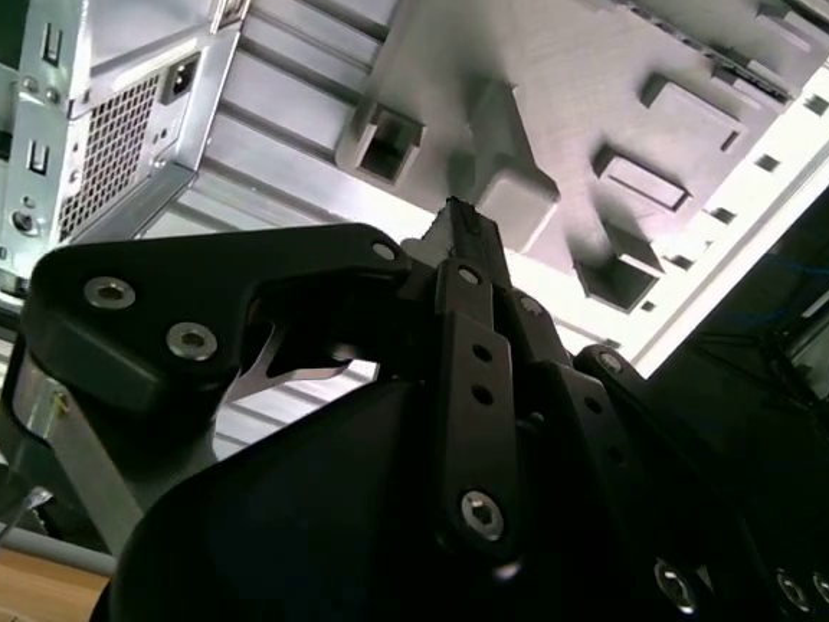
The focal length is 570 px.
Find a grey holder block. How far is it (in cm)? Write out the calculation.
Pixel: (622, 282)
Edges: (596, 298), (641, 239)
Size in pixels = √((641 − 596)² + (298 − 239)²) = 74 px
Real size ≈ 4.7 cm
Depth = focal length × real size ÷ size in pixels = 570 × 4.7 ÷ 74 = 36.2 cm
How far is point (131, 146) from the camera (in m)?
0.271
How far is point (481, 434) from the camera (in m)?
0.078
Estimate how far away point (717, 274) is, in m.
0.387
